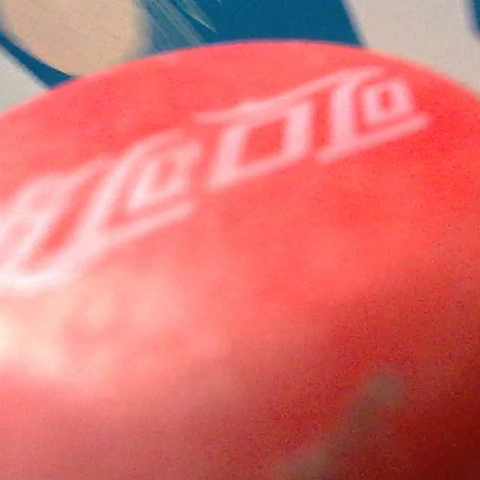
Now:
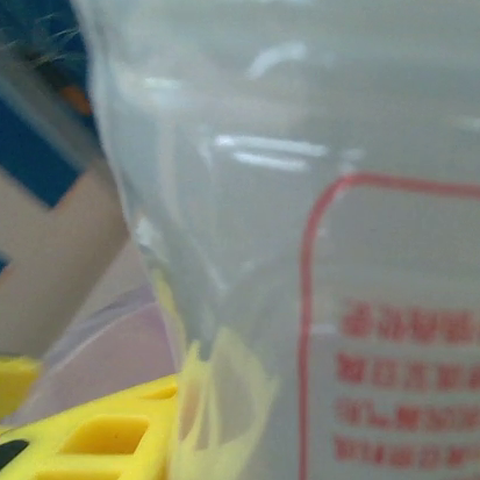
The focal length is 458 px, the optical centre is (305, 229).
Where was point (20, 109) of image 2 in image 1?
out of view
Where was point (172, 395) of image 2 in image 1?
on the gripper
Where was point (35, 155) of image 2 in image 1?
out of view
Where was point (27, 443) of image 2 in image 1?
on the gripper
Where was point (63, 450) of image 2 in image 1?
on the gripper
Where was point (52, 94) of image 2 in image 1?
out of view
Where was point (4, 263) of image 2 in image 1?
out of view
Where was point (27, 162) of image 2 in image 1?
out of view
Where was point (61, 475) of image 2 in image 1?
on the gripper
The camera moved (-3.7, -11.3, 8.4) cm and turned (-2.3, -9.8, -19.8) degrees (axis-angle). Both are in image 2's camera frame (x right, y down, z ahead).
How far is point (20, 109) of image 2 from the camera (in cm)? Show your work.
Match in image 1: out of view, so can't triangulate
Depth ≈ 76.0 cm
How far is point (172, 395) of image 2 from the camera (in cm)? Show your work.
Match in image 1: it moves with the camera, so can't triangulate
Depth ≈ 7.8 cm
